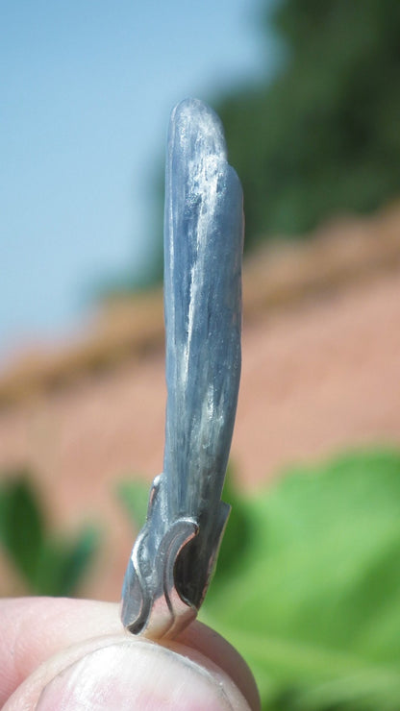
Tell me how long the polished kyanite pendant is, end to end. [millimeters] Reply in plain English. Judging from the image, the polished kyanite pendant is about 48 mm long.
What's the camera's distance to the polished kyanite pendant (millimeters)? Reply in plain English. The depth of the polished kyanite pendant is 119 mm.
